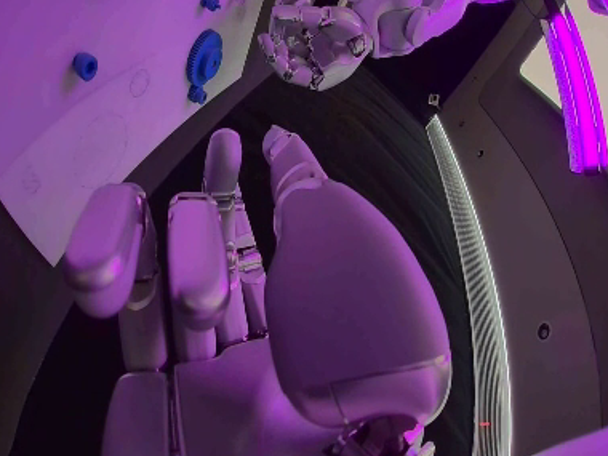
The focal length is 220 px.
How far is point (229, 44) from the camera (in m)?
0.29
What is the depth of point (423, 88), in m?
2.25
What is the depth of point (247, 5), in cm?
26.4
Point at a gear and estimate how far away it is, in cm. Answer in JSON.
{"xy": [205, 56], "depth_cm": 22.4}
